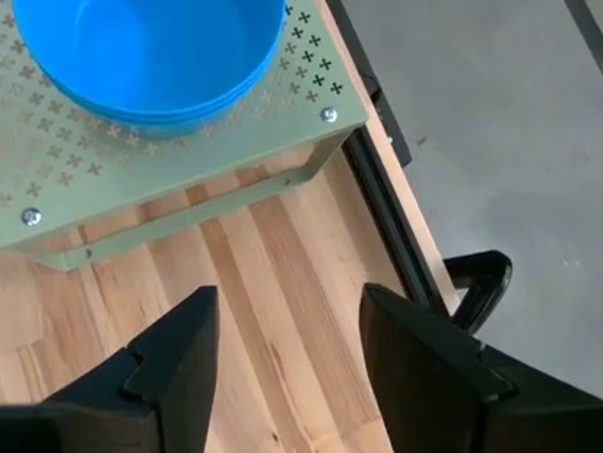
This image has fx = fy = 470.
the blue bowl at 151,31 gripper-relative location: left by 6.2 cm, up by 6.3 cm, forward by 17.4 cm
